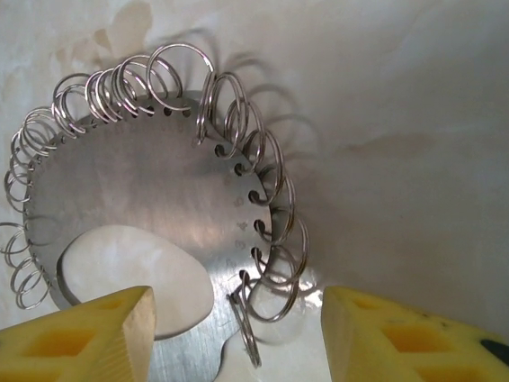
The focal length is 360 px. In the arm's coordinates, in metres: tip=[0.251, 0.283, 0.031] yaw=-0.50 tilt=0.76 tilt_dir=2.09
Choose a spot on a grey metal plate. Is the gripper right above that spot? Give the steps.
Grey metal plate: at (138, 172)
Spot straight below the gripper: (279, 280)
Gap right in the image ≈ -0.064 m
Gap up in the image ≈ 0.030 m
Image right, in the arm's axes = (cos(yaw), sin(yaw)) = (cos(-0.50), sin(-0.50)) = (0.878, -0.479)
Image up, in the arm's axes = (-sin(yaw), cos(yaw)) = (0.479, 0.878)
Move = gap right · image right + gap up · image up = -0.064 · (0.878, -0.479) + 0.030 · (0.479, 0.878) = (-0.042, 0.057) m
Goal = tip + move = (0.251, 0.283) + (-0.042, 0.057) = (0.209, 0.340) m
Length of the move = √((-0.042)² + 0.057²) = 0.071 m
Lined up (within 0.02 m)? 0.071 ≥ 0.02, so no
